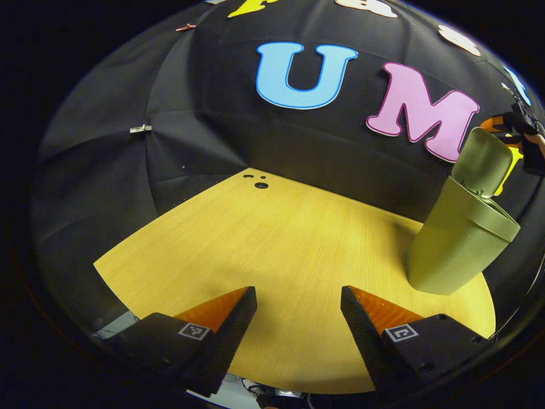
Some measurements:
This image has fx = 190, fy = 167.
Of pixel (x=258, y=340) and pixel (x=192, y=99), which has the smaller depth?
Pixel (x=258, y=340).
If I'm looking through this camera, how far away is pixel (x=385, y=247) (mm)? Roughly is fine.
About 461 mm.
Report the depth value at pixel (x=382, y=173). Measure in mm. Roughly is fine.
About 545 mm.
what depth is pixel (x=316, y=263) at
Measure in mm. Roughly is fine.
About 396 mm.
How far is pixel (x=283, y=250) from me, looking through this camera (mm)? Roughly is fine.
About 426 mm.
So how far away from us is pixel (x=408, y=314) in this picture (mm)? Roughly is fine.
About 73 mm.
